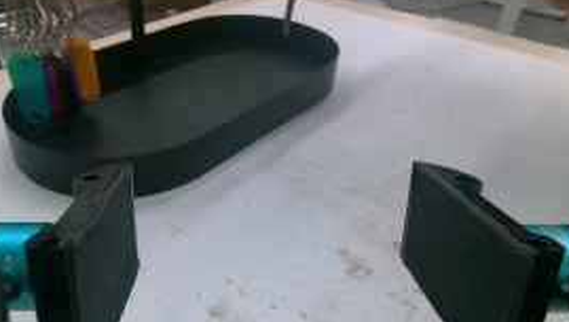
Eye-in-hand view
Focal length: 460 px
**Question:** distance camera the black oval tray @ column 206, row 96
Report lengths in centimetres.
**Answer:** The depth of the black oval tray @ column 206, row 96 is 38.1 cm.

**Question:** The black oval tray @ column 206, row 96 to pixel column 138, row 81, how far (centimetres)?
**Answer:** distance from the black oval tray @ column 206, row 96 to pixel column 138, row 81 is roughly 6.4 cm

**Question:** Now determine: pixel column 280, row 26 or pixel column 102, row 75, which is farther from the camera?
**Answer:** As for pixel column 280, row 26 and pixel column 102, row 75, the farther away is pixel column 280, row 26.

